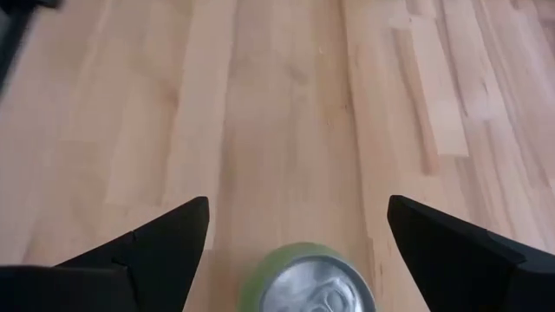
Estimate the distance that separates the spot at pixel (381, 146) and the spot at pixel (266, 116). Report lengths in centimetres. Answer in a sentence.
The distance from the spot at pixel (381, 146) to the spot at pixel (266, 116) is 12.5 centimeters.
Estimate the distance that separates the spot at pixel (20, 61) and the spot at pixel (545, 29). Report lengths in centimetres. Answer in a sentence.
The distance from the spot at pixel (20, 61) to the spot at pixel (545, 29) is 67.5 centimeters.
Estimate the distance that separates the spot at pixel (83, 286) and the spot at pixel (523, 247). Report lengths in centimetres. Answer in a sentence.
The distance from the spot at pixel (83, 286) to the spot at pixel (523, 247) is 9.2 centimeters.
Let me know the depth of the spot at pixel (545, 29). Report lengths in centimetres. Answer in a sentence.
The spot at pixel (545, 29) is at a depth of 42.0 centimeters.
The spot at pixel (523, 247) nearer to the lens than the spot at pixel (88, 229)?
yes
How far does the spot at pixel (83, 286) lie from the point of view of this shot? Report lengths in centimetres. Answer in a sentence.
From the lens, the spot at pixel (83, 286) is about 4.7 centimeters away.
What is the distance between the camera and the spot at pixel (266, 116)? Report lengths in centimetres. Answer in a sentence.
The range from the camera to the spot at pixel (266, 116) is 28.6 centimeters.
